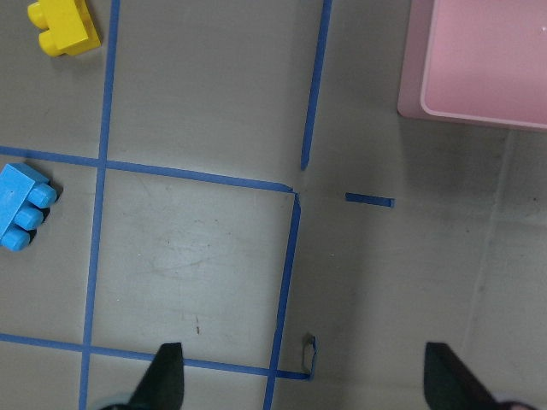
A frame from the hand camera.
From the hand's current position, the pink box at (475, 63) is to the right.
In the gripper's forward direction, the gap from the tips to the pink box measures 33 cm.
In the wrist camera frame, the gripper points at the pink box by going up.
